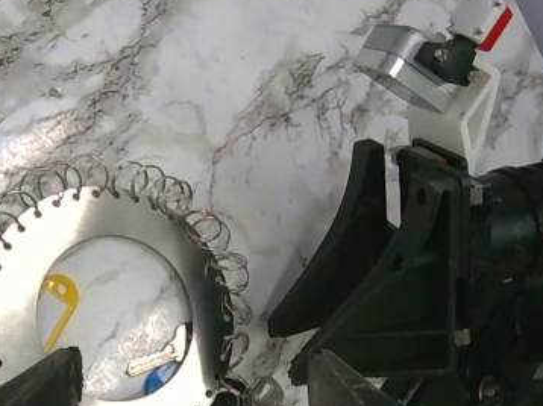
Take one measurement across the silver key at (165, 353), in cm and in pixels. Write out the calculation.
Real span ≈ 3.7 cm
Edge pixels: (134, 376), (187, 338)
Span in pixels = √((187 - 134)² + (376 - 338)²) = 65 px
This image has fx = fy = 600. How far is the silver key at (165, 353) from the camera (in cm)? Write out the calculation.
Depth = focal length × real span / span in pixels = 600 × 3.7 / 65 = 34.2 cm
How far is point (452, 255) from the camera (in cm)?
27.2
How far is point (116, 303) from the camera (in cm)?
31.4
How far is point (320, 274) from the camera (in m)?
0.339
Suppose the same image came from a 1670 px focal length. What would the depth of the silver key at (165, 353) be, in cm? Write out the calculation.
Depth = focal length × real span / span in pixels = 1670 × 3.7 / 65 = 95.1 cm
